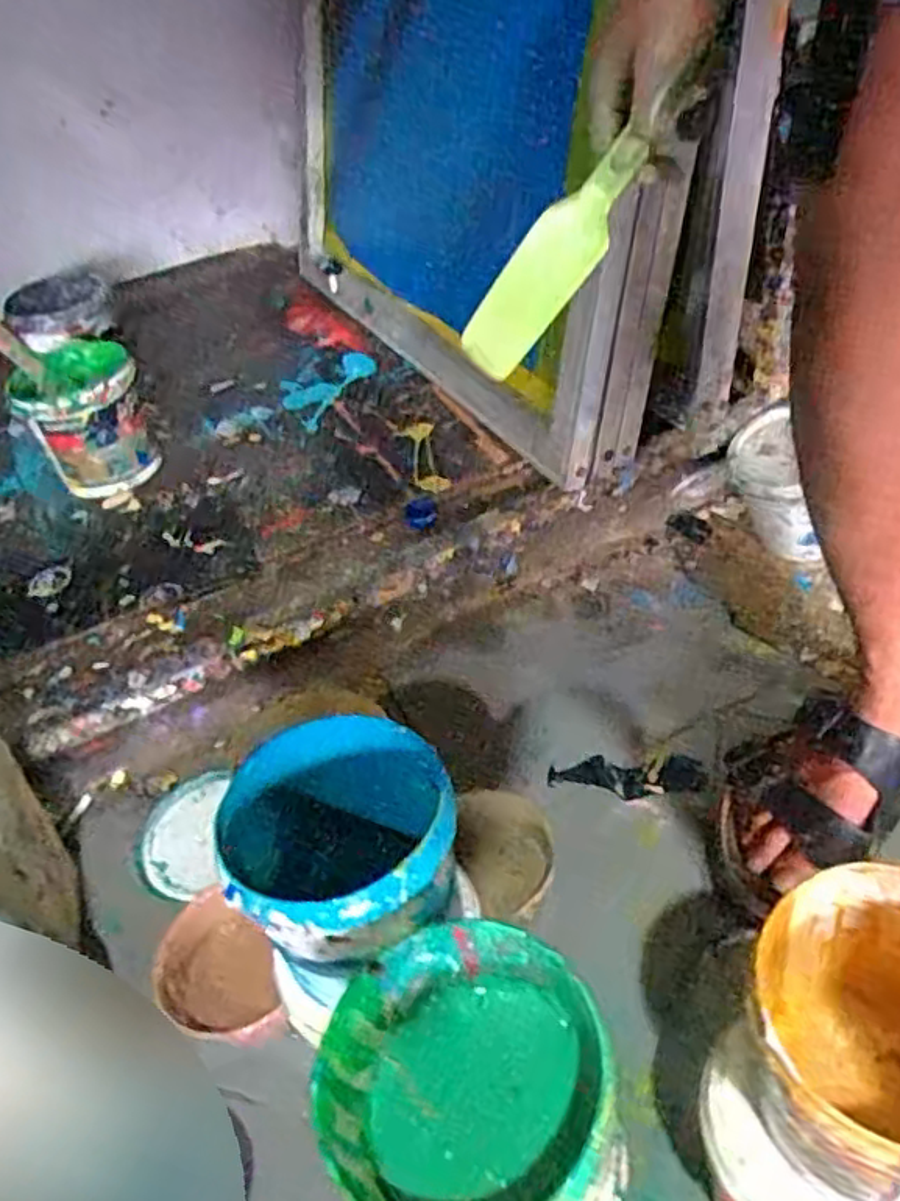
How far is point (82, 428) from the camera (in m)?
0.898
